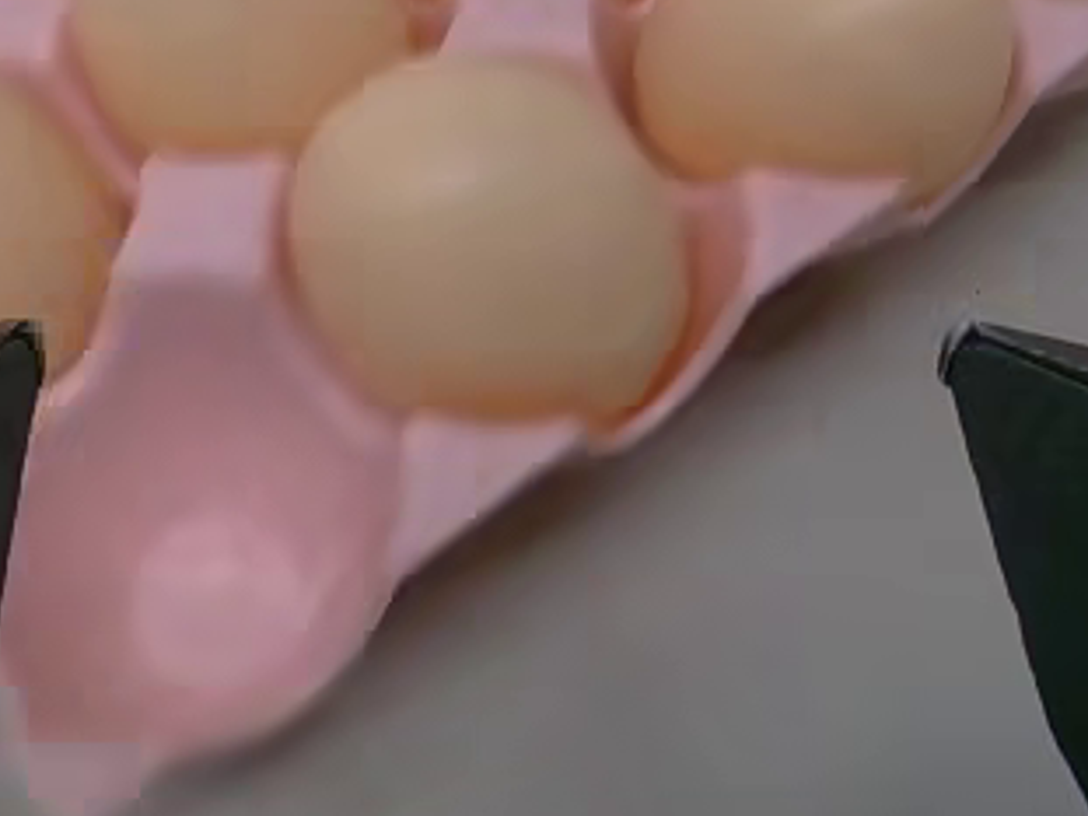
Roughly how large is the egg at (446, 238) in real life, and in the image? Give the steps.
True size ≈ 4.1 cm
Edge pixels: (288, 238), (683, 238)
Size in the image = 683 - 288 = 395 px
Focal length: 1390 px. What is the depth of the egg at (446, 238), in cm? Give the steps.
Distance = focal length × true size / size in the image = 1390 × 4.1 / 395 = 14.4 cm
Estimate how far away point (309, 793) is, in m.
0.136
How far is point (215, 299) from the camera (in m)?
0.146
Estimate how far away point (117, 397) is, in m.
0.146
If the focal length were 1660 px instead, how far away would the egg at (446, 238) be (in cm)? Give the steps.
Distance = focal length × true size / size in the image = 1660 × 4.1 / 395 = 17.2 cm
